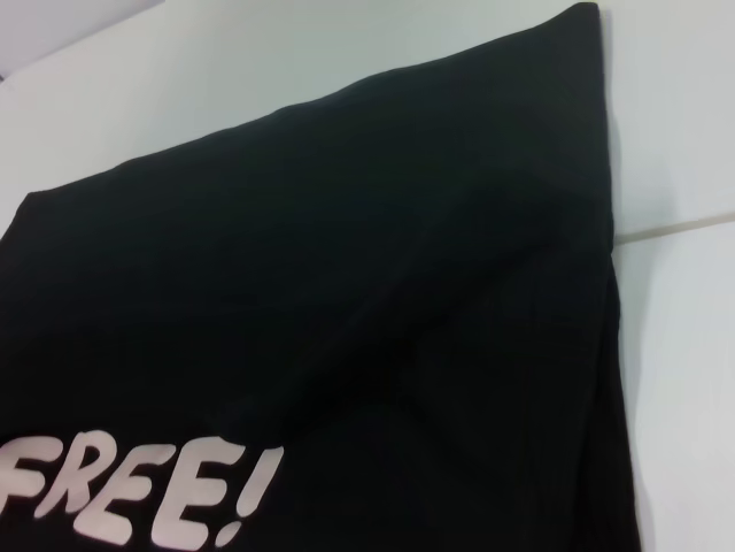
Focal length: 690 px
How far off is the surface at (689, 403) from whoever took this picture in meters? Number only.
0.260
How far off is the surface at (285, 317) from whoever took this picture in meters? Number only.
0.382
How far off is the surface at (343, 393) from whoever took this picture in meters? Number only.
0.324
